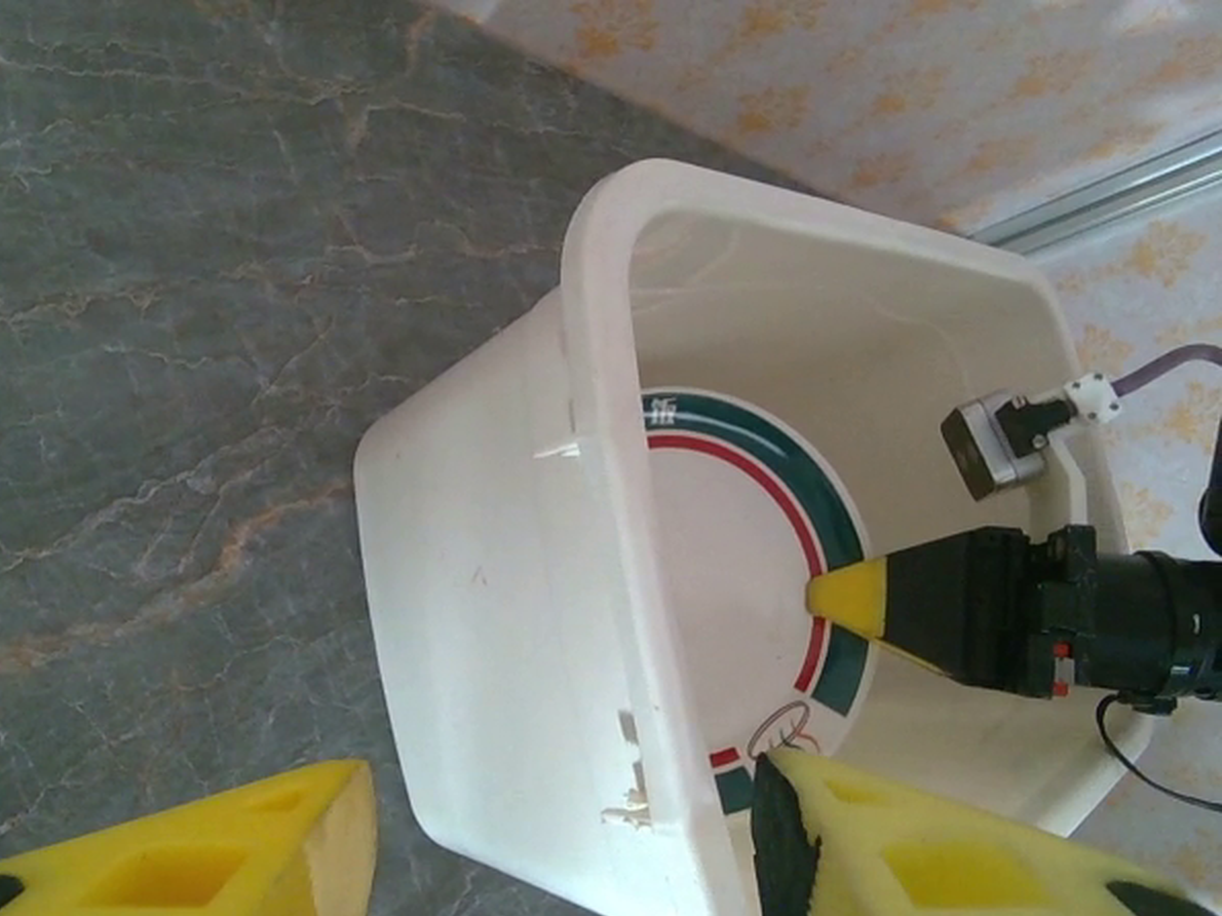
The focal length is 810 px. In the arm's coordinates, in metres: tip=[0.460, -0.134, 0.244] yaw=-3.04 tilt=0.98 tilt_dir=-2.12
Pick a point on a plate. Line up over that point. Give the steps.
Plate: pixel (754, 512)
Going straight down, the gripper lands at: (105, 748)
Gap right in the image ≈ 0.233 m
Gap up in the image ≈ 0.099 m
Image right, in the arm's axes = (cos(yaw), sin(yaw)) = (cos(-3.04), sin(-3.04)) = (-0.995, -0.101)
Image up, in the arm's axes = (-sin(yaw), cos(yaw)) = (0.101, -0.995)
Move = gap right * image right + gap up * image up = 0.233 * (-0.995, -0.101) + 0.099 * (0.101, -0.995) = (-0.222, -0.122) m
Target = tip + move = (0.460, -0.134) + (-0.222, -0.122) = (0.238, -0.256) m
Distance to move = sqrt((-0.222)^2 + (-0.122)^2) = 0.253 m
Lined up before moving (within 0.02 m)? 0.253 >= 0.02, so no
